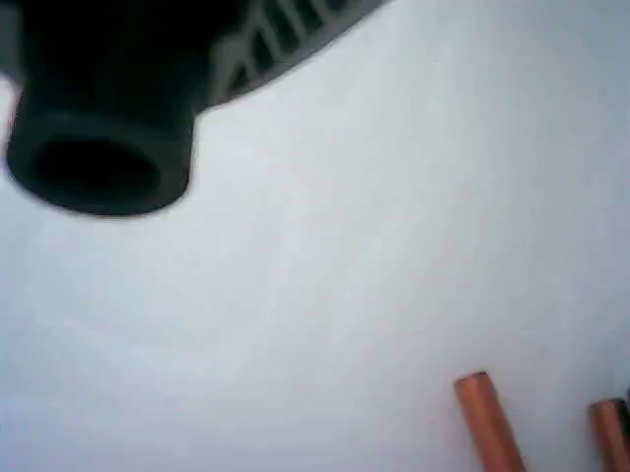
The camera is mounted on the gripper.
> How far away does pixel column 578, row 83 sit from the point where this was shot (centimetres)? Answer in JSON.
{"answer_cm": 23}
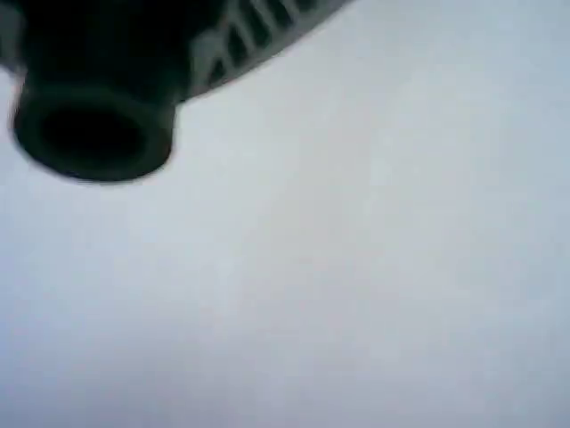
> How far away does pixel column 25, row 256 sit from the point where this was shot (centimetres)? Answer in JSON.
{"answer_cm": 23}
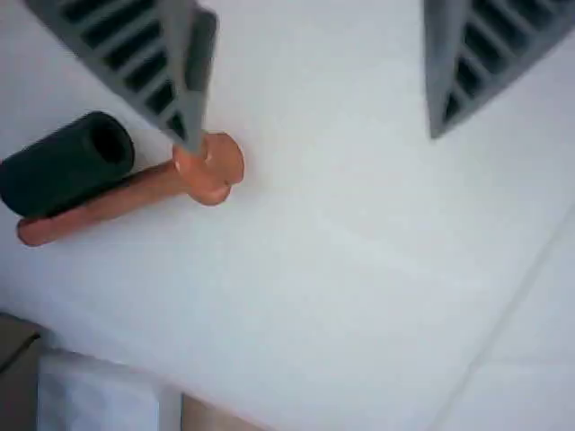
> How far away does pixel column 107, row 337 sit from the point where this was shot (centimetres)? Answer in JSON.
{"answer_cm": 18}
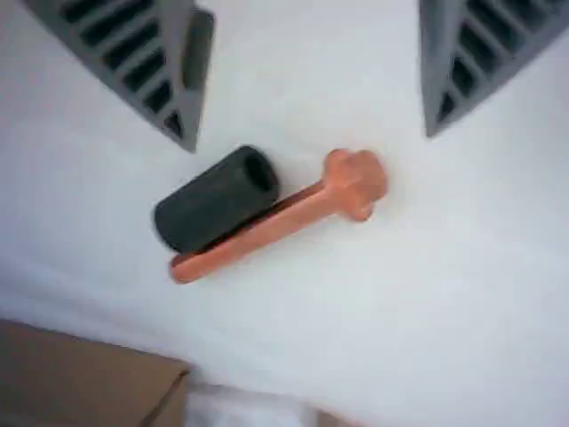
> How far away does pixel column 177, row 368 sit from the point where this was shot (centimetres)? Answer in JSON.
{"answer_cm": 19}
